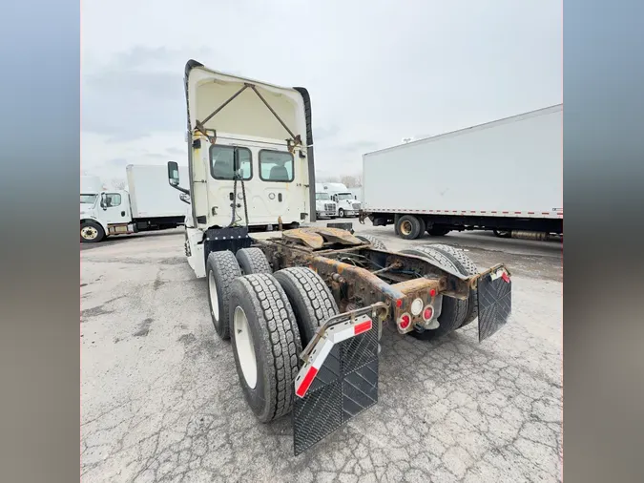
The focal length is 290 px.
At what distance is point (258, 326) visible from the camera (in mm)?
2018

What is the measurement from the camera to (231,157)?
502cm

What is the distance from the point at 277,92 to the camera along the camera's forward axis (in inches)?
205

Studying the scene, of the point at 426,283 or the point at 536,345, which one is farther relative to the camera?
the point at 536,345

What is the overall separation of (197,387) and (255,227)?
3581mm

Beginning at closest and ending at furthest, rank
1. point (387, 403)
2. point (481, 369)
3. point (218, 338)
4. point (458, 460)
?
point (458, 460)
point (387, 403)
point (481, 369)
point (218, 338)

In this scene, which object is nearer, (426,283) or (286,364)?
(286,364)

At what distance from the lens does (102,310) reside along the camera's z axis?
14.9 feet

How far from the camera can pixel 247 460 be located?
1841 mm

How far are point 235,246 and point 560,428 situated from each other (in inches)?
164

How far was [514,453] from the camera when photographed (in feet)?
6.14

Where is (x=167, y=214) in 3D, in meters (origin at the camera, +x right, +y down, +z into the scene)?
(-8.00, -1.41, 15.25)

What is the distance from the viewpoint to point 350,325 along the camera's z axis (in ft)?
5.60

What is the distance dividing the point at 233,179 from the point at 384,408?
4.15 meters

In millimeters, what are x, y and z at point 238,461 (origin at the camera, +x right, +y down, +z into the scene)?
(-522, 1368, 1832)

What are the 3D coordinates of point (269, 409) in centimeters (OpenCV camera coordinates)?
(-35, 111, 195)

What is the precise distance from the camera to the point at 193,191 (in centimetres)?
463

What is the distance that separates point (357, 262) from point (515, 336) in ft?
6.57

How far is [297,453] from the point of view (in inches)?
63.2

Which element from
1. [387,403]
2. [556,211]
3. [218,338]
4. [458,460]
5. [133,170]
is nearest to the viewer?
[458,460]

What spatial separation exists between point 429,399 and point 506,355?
1215 millimetres

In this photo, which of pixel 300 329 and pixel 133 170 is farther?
pixel 133 170

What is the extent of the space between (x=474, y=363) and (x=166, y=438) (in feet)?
8.89
